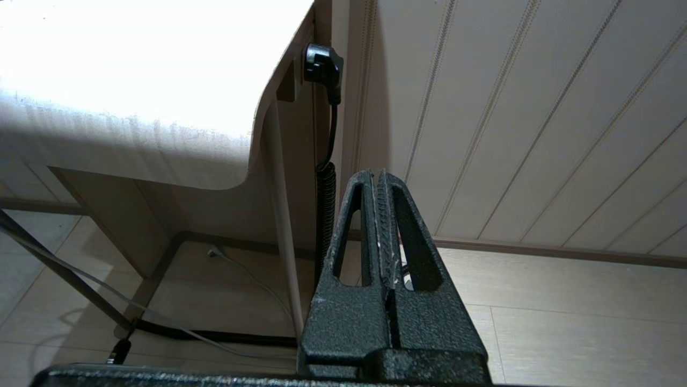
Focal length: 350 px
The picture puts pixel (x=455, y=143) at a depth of 0.71 m.
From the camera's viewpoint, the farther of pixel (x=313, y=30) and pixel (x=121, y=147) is pixel (x=313, y=30).
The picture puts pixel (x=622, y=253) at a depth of 0.90 m.
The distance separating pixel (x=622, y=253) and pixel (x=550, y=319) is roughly 0.27 m.
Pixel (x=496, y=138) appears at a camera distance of 0.69 m.
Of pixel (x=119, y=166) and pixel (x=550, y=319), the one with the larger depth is pixel (x=550, y=319).
